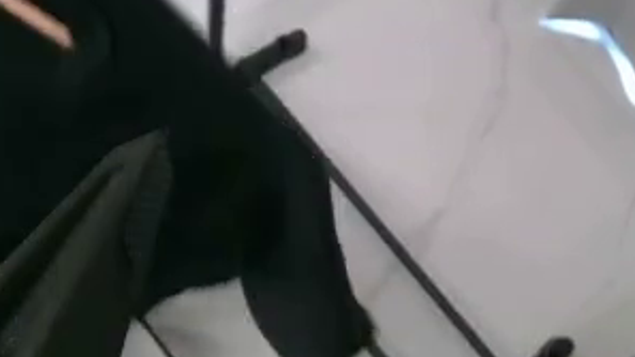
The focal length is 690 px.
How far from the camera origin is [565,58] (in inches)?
53.95

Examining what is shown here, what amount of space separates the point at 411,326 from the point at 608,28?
2.449ft

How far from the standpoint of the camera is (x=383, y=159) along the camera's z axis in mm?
1232

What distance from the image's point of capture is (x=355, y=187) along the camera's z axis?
1206mm

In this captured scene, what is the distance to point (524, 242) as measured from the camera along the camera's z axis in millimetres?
1211

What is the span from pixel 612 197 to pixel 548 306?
26.2 centimetres

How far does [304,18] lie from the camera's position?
1321 mm

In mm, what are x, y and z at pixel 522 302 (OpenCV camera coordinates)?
(353, 211, 1169)

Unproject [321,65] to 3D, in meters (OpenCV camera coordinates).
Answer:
(0.011, -0.210, 1.286)

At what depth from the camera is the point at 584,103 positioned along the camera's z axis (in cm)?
133.7

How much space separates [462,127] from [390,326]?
400 millimetres

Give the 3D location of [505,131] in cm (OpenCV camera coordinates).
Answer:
(35.7, -9.0, 129.0)

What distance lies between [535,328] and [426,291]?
0.20m

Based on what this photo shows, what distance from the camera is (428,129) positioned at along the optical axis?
49.94 inches

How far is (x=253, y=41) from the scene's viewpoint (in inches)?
50.62

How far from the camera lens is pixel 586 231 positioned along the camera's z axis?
1.24 metres
